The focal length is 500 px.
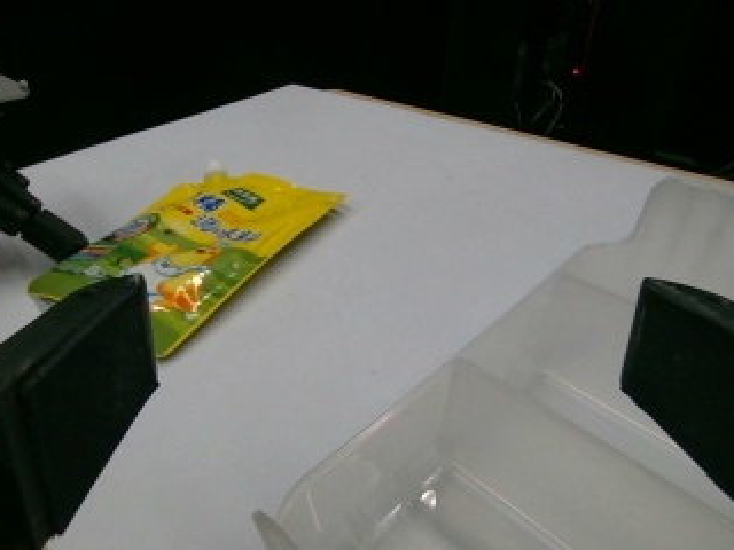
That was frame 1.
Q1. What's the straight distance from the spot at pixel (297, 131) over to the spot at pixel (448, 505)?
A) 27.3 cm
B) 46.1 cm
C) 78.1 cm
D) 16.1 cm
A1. B

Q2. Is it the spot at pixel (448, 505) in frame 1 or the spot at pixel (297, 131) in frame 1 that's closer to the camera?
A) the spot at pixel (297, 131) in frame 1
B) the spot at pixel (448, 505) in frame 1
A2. B

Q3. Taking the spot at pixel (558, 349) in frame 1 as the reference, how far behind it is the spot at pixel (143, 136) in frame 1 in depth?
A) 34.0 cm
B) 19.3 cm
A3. A

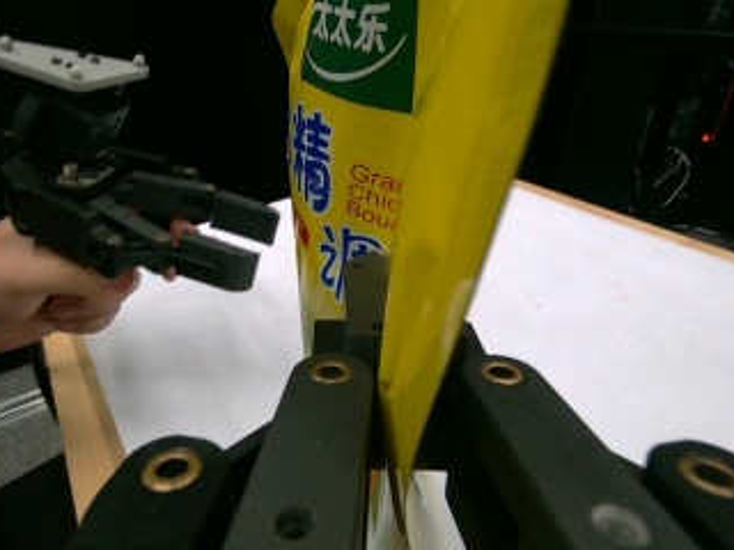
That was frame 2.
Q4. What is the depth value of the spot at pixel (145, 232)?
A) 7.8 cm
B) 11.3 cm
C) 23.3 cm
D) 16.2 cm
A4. C

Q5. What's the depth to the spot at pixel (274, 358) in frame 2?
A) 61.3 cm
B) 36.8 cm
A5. B

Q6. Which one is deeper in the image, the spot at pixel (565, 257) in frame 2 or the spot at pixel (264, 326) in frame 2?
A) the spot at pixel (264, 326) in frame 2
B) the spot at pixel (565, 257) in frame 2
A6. B

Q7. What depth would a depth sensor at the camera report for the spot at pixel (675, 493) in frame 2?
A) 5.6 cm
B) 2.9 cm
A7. A

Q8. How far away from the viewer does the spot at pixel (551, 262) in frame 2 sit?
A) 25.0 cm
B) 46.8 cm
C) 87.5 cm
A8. B

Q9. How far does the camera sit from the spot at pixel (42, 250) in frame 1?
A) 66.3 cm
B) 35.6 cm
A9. B

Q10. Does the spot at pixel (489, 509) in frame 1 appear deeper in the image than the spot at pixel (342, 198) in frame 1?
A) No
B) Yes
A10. A

